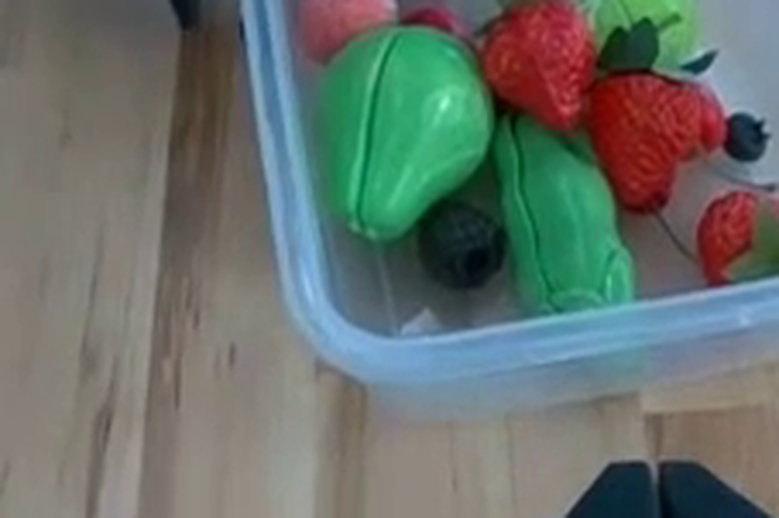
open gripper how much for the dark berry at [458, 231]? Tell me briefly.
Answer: 2.5 cm or so.
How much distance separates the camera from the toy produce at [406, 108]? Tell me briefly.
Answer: 30.2 cm.
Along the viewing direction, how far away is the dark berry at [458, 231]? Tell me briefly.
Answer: Its depth is about 31.6 cm.
